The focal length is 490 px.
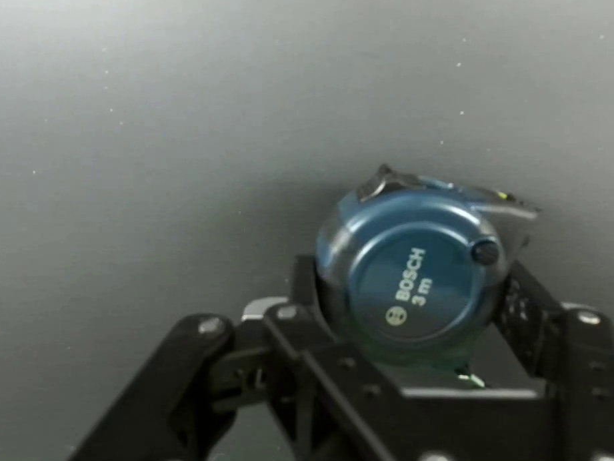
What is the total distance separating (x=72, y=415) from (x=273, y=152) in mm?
170

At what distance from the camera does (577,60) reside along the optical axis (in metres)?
0.180

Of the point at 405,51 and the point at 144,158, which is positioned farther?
the point at 144,158

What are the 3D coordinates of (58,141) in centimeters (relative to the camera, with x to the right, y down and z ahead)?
(-10.5, -3.8, 20.9)

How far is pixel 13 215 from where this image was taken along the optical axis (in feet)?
0.724

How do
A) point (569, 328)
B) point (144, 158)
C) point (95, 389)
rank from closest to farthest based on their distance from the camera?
point (569, 328) → point (144, 158) → point (95, 389)

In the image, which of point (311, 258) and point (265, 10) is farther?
point (265, 10)

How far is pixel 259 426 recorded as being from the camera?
9.45 inches

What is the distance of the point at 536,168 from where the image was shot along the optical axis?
19.2 cm

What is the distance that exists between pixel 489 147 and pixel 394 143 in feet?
0.123

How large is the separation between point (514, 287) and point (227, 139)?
12.3cm

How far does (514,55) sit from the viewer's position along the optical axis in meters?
0.182

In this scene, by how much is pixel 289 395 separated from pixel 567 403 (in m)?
0.061

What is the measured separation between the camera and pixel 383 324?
15.1 centimetres

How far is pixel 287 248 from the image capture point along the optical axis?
0.697 ft

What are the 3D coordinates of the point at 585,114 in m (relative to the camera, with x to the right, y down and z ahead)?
(0.107, -0.045, 0.185)

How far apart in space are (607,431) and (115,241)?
19.7 centimetres

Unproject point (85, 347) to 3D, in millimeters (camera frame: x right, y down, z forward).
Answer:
(-106, 56, 236)

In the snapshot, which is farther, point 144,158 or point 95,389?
point 95,389

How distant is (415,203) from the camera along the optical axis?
13.9cm

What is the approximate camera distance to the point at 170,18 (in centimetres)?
19.1

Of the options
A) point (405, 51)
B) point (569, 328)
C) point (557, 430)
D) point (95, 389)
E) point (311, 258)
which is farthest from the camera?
point (95, 389)

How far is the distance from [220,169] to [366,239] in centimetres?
8.8
